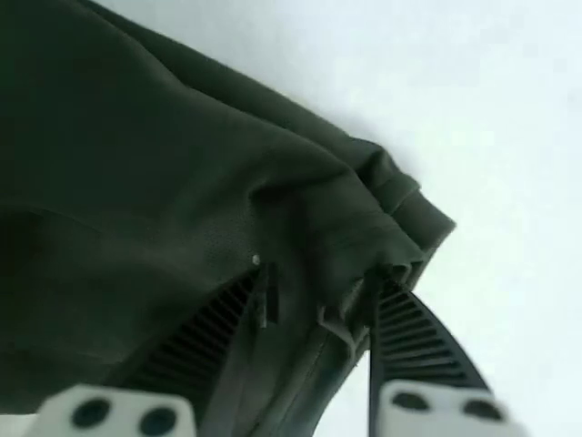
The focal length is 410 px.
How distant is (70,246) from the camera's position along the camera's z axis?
152 mm

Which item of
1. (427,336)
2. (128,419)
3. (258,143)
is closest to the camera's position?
(128,419)

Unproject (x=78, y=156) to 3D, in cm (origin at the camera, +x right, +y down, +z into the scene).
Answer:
(-7.1, -1.9, 14.3)

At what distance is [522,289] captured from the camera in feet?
0.590

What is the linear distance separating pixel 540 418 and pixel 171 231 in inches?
7.75

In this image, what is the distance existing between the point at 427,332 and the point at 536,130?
0.108 meters

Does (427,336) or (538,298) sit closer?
(427,336)

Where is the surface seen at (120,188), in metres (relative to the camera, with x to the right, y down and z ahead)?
(-0.058, -0.009, 0.146)

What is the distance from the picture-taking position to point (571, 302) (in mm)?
182

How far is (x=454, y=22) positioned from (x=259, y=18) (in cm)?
6.9

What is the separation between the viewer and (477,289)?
0.178 metres

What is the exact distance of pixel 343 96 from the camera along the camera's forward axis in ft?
0.504

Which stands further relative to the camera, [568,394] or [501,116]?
[568,394]

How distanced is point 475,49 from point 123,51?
0.403 ft

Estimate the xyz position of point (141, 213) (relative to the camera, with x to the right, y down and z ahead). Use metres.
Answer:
(-0.051, 0.000, 0.147)

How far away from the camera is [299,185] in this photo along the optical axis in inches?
5.67

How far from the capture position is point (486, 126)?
15.9cm

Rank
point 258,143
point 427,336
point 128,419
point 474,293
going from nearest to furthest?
point 128,419, point 427,336, point 258,143, point 474,293

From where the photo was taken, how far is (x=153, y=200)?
0.146m

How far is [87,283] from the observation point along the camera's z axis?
0.156 m

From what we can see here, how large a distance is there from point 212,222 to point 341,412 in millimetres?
113
